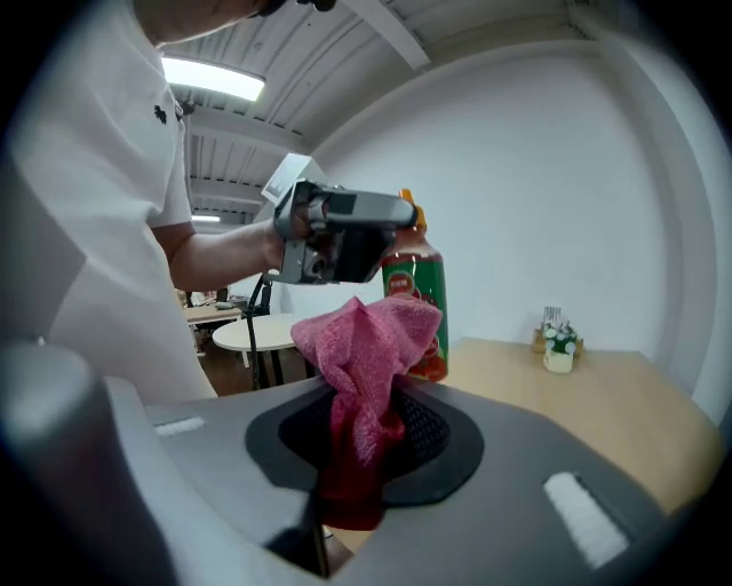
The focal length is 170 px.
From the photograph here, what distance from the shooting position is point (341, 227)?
153 mm

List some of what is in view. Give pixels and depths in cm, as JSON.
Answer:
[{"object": "cloth", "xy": [370, 350], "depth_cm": 9.0}]

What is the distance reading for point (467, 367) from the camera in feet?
1.842

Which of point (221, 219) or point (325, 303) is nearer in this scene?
point (325, 303)

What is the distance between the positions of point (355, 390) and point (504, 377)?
25.51 inches

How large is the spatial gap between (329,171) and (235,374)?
261.0 centimetres

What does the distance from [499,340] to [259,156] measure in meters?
3.422

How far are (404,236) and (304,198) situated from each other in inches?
4.38

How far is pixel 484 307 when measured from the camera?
31.67 inches

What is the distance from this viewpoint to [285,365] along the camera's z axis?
1992mm

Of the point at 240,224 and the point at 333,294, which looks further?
the point at 240,224

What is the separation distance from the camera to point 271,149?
61.75 inches

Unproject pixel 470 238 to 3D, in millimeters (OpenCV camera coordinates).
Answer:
(542, -270, 823)

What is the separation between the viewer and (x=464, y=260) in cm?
85.5

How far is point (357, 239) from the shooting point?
0.201 metres

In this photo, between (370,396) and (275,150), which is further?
(275,150)

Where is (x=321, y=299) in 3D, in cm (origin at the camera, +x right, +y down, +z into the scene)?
(-48.6, 10.3, 176.9)

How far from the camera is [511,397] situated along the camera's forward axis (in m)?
0.355
